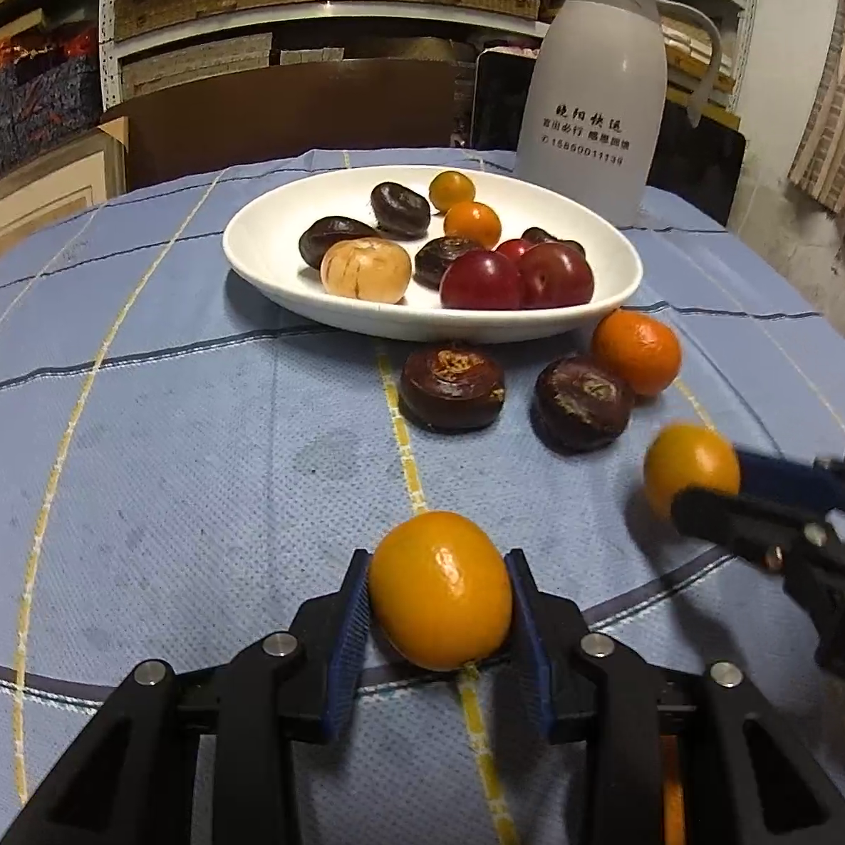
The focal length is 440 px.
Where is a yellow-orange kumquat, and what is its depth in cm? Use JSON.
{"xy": [440, 590], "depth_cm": 9.6}
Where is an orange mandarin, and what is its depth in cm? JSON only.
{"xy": [636, 351], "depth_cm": 17.5}
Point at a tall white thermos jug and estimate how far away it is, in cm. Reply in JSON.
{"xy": [593, 100], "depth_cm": 27.3}
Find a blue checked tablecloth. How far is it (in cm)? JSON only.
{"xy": [159, 449], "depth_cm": 15.3}
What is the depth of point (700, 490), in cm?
11.6
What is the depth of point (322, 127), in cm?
82.0
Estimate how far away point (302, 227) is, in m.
0.269
